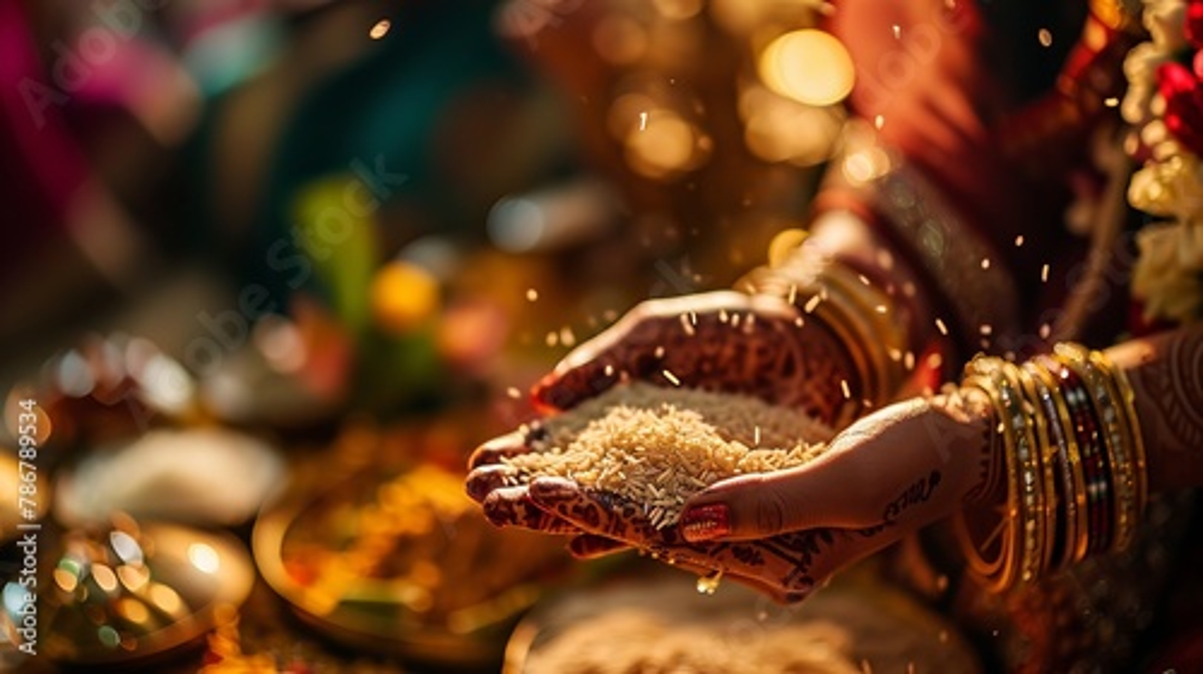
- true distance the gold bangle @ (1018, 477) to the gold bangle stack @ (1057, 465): 1.2 centimetres
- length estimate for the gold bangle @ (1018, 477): 6.5 centimetres
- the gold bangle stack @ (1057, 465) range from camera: 69.3 centimetres
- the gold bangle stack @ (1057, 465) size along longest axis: 7.1 centimetres
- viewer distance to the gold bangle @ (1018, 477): 69.3 centimetres
